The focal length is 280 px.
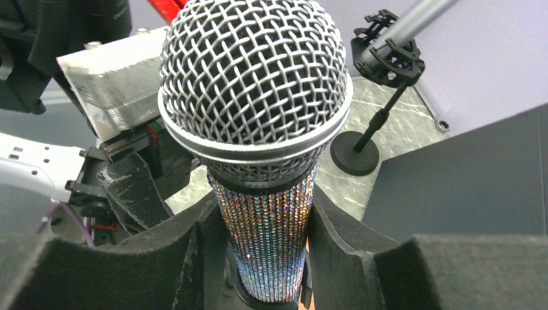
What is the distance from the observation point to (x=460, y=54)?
0.66 m

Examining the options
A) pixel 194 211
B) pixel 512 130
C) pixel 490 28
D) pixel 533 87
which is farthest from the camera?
pixel 490 28

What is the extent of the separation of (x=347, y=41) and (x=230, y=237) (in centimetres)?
67.9

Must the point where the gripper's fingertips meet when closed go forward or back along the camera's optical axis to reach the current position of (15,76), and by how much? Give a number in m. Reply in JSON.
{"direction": "forward", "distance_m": 0.030}

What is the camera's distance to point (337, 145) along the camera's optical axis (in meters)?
0.62

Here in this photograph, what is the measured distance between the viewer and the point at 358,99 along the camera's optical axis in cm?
71.7

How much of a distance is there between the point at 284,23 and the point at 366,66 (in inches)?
13.28

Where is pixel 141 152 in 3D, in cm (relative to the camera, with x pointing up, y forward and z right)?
(0.1, 16.0, -7.9)

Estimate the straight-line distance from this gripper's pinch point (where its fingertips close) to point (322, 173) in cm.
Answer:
45.3

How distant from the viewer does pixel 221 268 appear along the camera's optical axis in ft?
0.41

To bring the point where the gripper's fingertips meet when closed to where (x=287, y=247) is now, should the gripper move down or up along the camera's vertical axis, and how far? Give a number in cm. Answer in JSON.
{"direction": "down", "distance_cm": 2.0}

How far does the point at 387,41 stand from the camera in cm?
34.0

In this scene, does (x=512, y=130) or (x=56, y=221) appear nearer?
(x=512, y=130)

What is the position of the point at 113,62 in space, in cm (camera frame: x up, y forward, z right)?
(3.2, 9.7, -5.8)

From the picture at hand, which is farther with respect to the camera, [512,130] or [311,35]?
[512,130]

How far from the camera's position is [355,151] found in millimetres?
611

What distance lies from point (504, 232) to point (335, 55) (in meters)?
0.35

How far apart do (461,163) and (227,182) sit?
1.435 ft

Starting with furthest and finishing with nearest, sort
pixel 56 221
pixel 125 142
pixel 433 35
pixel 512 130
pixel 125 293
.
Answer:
1. pixel 433 35
2. pixel 56 221
3. pixel 512 130
4. pixel 125 142
5. pixel 125 293

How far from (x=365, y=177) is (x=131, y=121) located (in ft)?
1.82

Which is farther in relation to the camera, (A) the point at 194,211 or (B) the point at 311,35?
(A) the point at 194,211

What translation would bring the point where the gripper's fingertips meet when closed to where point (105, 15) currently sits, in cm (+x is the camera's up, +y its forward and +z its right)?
(9.6, 0.7, -9.2)

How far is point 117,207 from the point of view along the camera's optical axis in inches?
5.81

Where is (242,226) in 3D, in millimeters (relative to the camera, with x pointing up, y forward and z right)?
(-26, 102, -14)

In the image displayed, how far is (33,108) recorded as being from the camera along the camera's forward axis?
203 mm

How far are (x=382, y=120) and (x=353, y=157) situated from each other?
125 millimetres

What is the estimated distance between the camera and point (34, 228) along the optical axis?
45.5 cm
